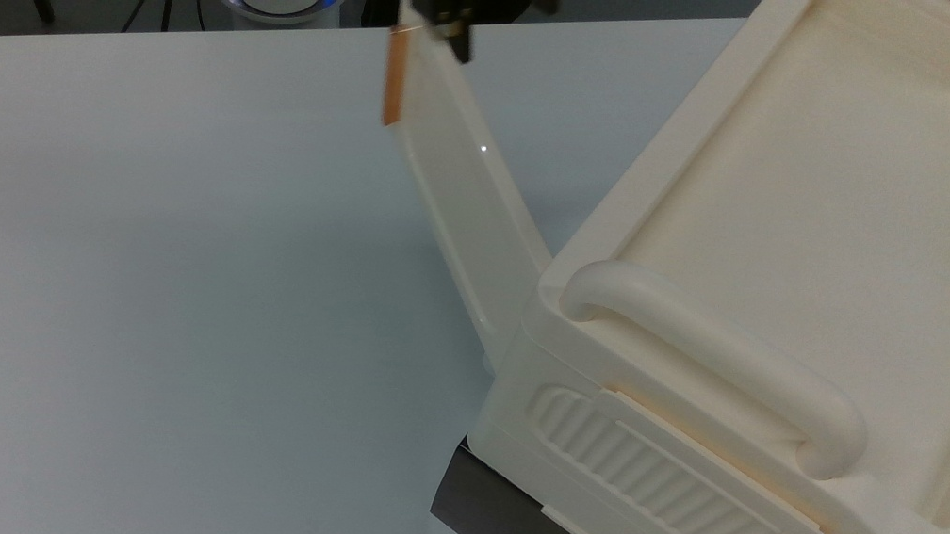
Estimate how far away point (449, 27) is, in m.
0.570
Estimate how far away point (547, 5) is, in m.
0.603
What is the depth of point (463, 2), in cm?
54.6
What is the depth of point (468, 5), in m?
0.551
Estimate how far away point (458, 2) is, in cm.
54.7
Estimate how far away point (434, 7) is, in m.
0.536
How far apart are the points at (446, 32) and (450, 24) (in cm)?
1.1
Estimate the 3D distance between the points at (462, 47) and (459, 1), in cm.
3.9
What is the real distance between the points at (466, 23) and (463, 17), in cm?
0.4
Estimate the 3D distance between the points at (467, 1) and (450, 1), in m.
0.016
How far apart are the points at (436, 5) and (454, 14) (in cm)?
2.6
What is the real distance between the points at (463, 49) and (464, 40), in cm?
0.7
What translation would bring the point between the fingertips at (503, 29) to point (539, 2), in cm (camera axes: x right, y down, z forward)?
2.7, -2.2, 0.6
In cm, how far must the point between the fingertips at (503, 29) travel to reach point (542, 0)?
3.6
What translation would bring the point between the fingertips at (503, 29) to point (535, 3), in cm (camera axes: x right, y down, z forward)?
2.5, -2.3, 1.1
